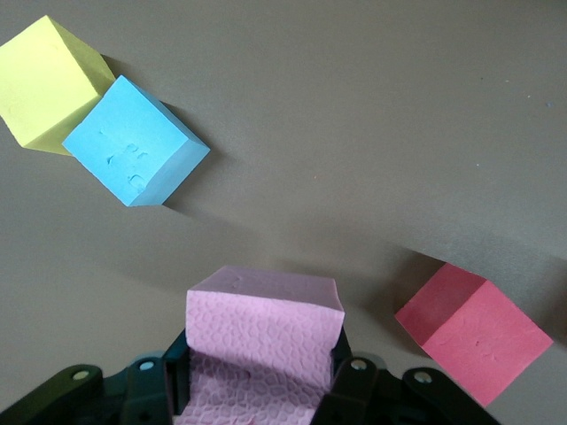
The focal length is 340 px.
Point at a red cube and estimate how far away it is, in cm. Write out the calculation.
Location: (471, 328)
Edges: (439, 365), (505, 295)
Apparent size = √((505 − 439)² + (365 − 295)²) = 96 px
True size ≈ 6.1 cm
Depth = focal length × true size ÷ apparent size = 340 × 6.1 ÷ 96 = 21.6 cm
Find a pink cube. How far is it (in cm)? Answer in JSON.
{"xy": [262, 342], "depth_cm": 12.4}
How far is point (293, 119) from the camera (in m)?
0.273
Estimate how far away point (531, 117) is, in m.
0.266
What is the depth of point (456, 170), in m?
0.271
